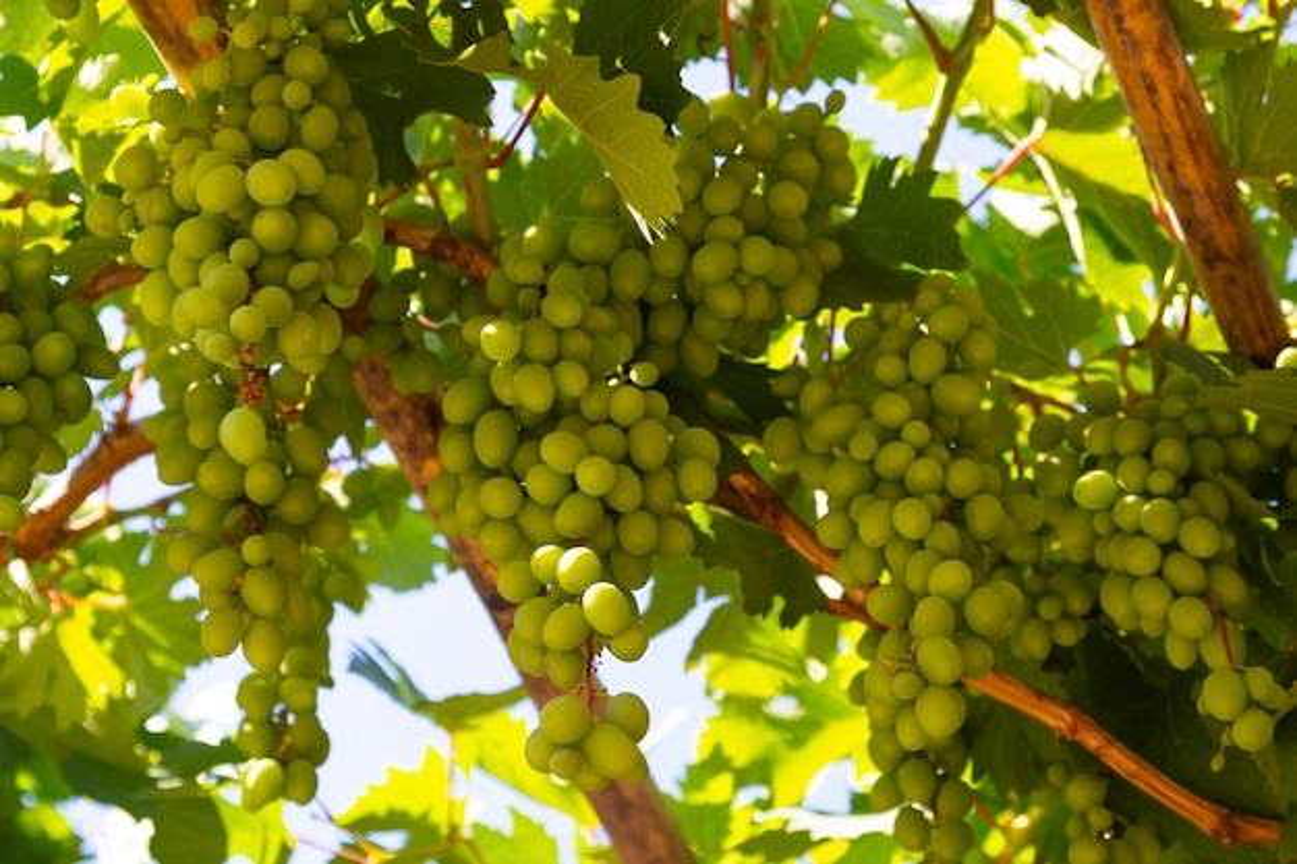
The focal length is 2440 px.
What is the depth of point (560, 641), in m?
0.922
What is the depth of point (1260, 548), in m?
1.126
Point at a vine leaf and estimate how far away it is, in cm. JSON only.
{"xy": [601, 125], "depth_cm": 99.5}
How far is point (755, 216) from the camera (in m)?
1.139
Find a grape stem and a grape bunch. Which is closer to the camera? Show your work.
Grape stem: pixel (1028, 695), depth ≈ 113.9 cm
Grape bunch: pixel (568, 463), depth ≈ 97.7 cm
Depths: 97.7 < 113.9
Answer: grape bunch
